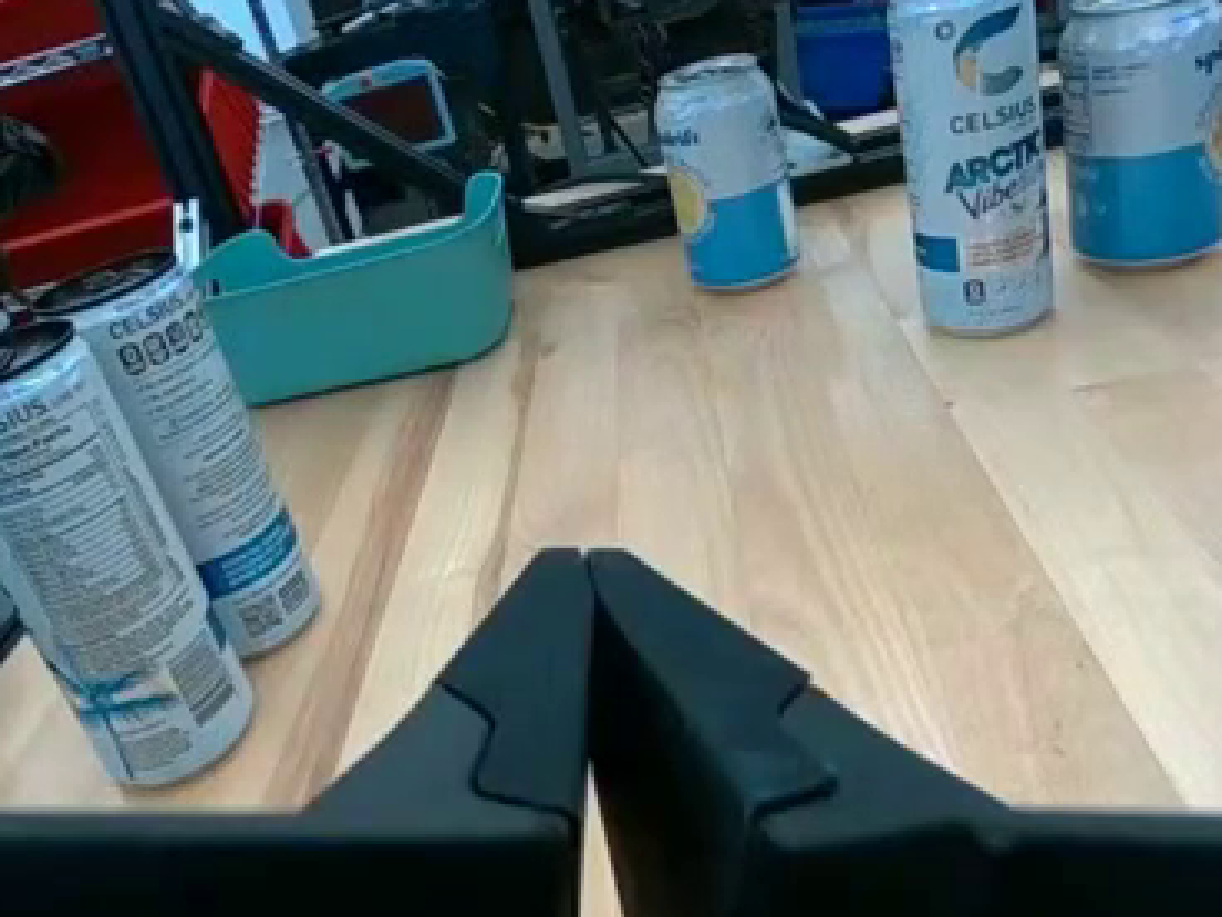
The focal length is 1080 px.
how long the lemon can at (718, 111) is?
12.7 cm.

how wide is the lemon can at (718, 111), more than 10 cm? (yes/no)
No.

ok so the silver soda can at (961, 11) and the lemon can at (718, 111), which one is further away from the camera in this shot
The lemon can.

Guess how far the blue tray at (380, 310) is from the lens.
63.2 cm.

